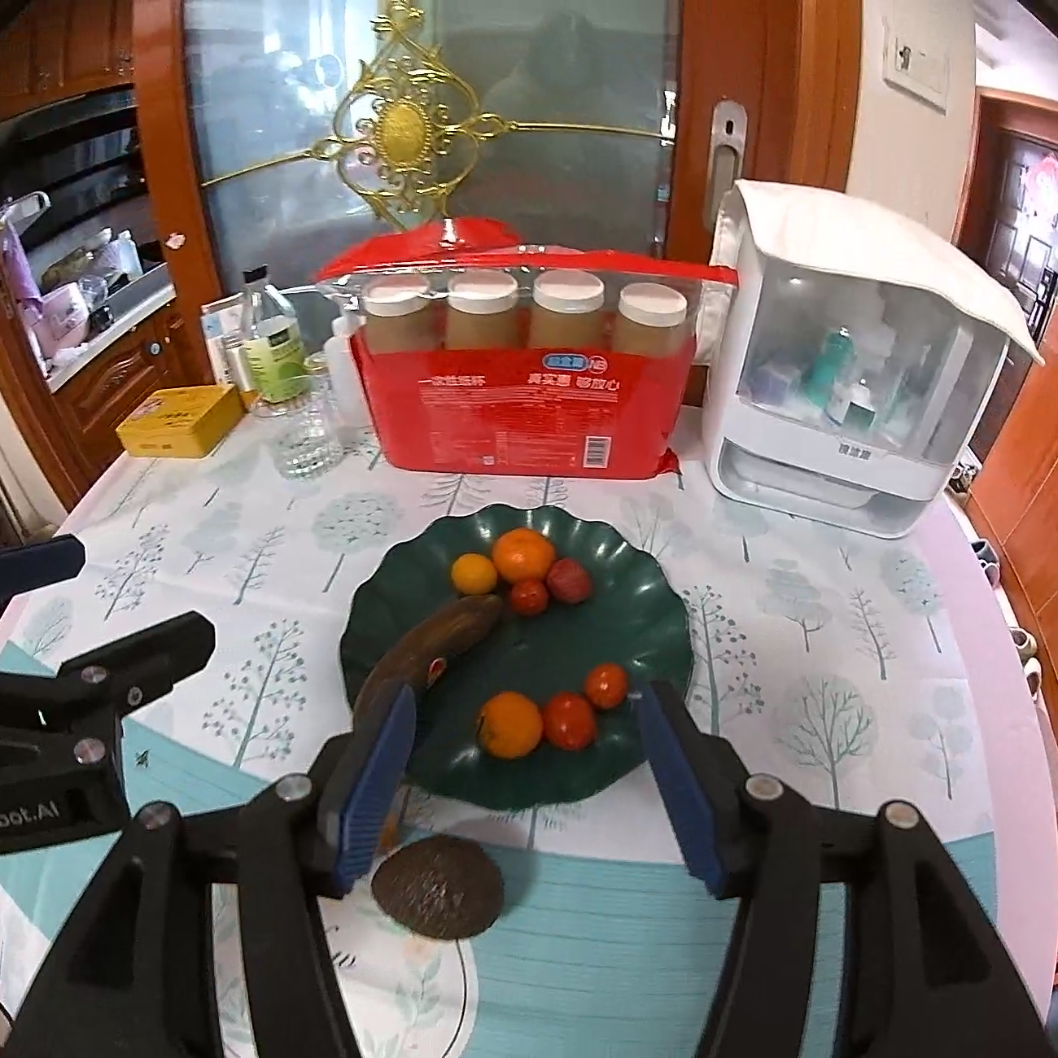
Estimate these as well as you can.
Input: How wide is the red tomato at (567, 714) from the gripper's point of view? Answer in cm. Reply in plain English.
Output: I'd put it at 3.2 centimeters.
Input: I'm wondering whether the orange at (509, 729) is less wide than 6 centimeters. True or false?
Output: true
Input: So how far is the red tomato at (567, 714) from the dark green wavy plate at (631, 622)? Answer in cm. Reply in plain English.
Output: It's about 9.5 centimeters.
